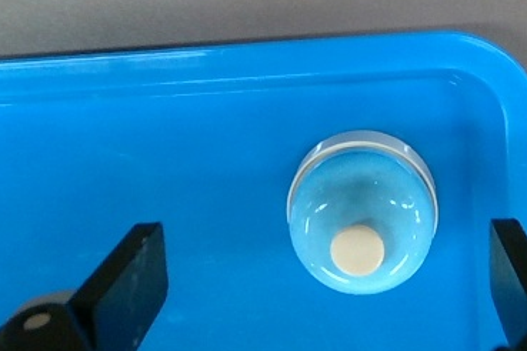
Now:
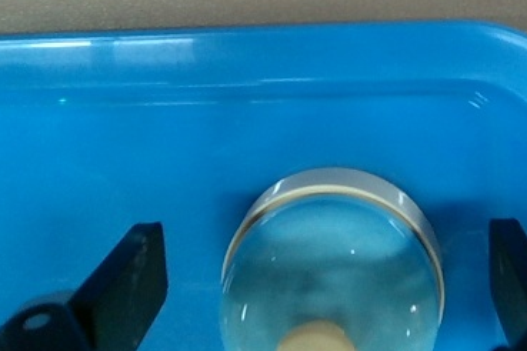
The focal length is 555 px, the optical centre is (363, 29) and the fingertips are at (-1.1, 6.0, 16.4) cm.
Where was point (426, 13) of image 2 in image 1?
[418, 23]
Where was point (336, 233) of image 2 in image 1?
[363, 171]
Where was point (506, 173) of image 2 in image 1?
[476, 130]
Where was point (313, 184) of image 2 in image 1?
[344, 142]
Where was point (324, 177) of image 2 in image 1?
[352, 137]
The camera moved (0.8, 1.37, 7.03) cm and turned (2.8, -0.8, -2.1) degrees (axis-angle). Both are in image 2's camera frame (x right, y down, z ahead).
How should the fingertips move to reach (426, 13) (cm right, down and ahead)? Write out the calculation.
Same point in image 1: (418, 23)
Lens distortion: small
Without the rotation = (418, 23) rotated by (-2.8, 0.8, 2.1) degrees = (426, 52)
Parallax in y = 52 - 13 = 39 px
Pixels from centre = 52 - 29 = 23 px
Depth = (focal length · move down - pixels from centre · move ahead) / parallax = (555 · 1.37 - 23 · 7.03) / 39 = (760.35 - 161.69) / 39 = 598.66 / 39 = 15.4 cm
Right of the camera = (x - centre x) · depth / focal length = (426 - 363) · 15.4 / 555 = 1.7 cm
Down from the camera = (y - centre y) · depth / focal length = (13 - 29) · 15.4 / 555 = -0.4 cm
From the fingertips = (right, down, depth) - fingertips = (1.7, -0.4, 15.4) - (-1.1, 6.0, 16.4) = (2.8, -6.4, -1.0) cm
Between the fingers? no
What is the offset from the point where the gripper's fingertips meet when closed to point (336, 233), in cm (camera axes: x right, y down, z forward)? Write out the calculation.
Same point in image 1: (363, 171)
Lens distortion: small
Without the rotation = (363, 171) rotated by (-2.8, 0.8, 2.1) degrees = (365, 200)
Parallax in y = 200 - 233 = -33 px
Pixels from centre = 200 - 29 = 171 px
Depth = (focal length · move down - pixels from centre · move ahead) / parallax = (555 · 1.37 - 171 · 7.03) / (-33) = (760.35 - 1202.13) / (-33) = -441.78 / (-33) = 13.4 cm
Right of the camera = (x - centre x) · depth / focal length = (336 - 363) · 13.4 / 555 = -0.7 cm
Down from the camera = (y - centre y) · depth / focal length = (233 - 29) · 13.4 / 555 = 4.9 cm
From the fingertips = (right, down, depth) - fingertips = (-0.7, 4.9, 13.4) - (-1.1, 6.0, 16.4) = (0.4, -1.1, -3.0) cm
Between the fingers? maybe
